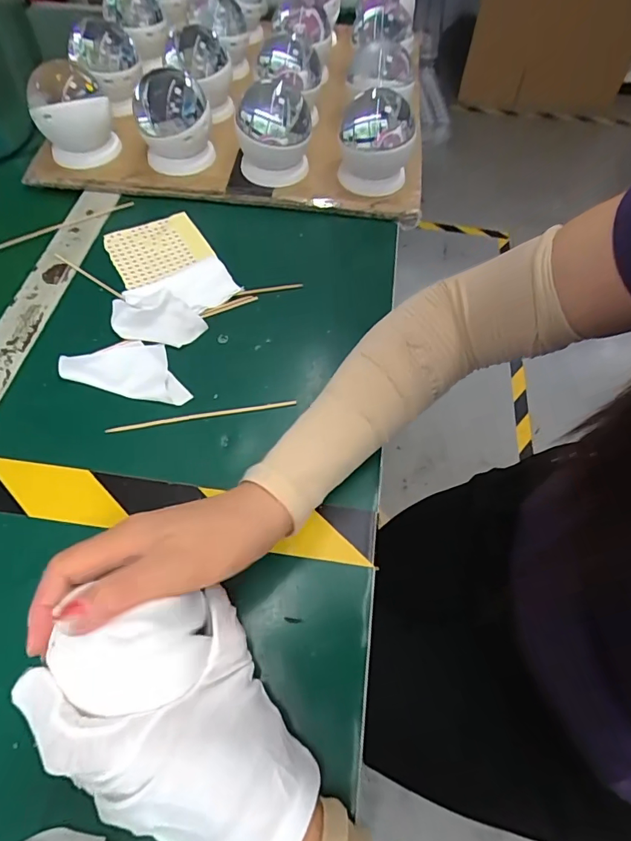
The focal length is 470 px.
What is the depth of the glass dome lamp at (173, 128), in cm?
47.0
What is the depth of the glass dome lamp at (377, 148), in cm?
46.1
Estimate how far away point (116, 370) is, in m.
0.371
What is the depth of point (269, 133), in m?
0.427
